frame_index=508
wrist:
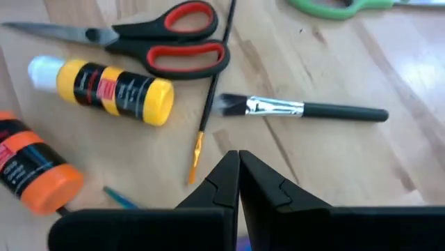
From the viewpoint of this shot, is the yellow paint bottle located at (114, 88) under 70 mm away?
no

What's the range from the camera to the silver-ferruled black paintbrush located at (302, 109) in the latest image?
183 mm

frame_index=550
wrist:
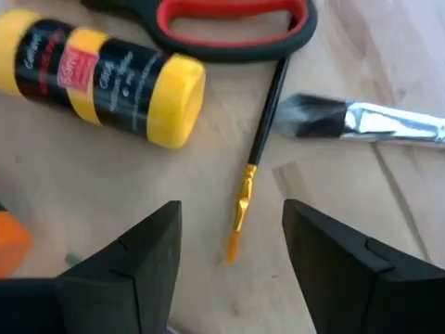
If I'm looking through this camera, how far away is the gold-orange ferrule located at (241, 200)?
124 mm

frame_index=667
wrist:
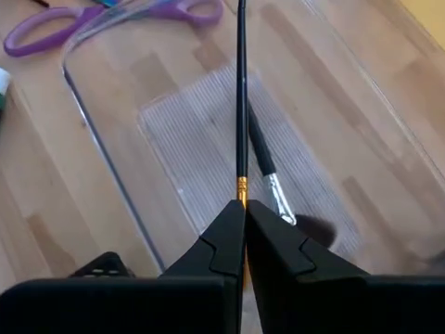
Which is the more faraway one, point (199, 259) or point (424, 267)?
point (424, 267)

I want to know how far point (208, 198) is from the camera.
265 mm

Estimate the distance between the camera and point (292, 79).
287 mm

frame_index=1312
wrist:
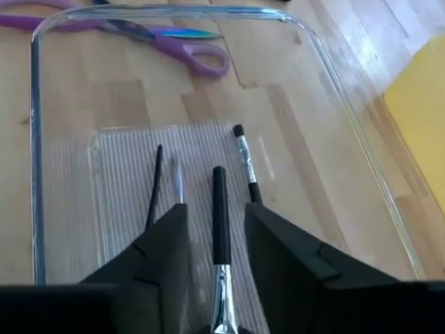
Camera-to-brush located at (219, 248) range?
219 mm

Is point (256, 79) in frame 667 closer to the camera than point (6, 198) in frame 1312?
no

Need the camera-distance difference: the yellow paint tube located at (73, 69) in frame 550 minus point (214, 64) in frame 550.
-33 mm

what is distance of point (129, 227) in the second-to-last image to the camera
263 mm

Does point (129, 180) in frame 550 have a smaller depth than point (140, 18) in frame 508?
yes

